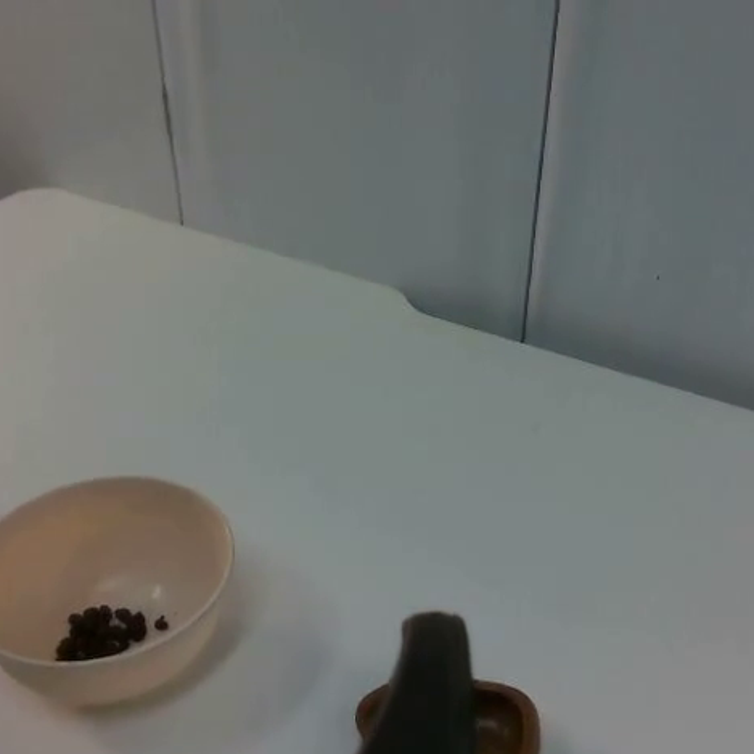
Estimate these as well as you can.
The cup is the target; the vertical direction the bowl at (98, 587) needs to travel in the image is down.
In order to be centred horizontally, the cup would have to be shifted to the left.
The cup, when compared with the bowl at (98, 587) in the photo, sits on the right.
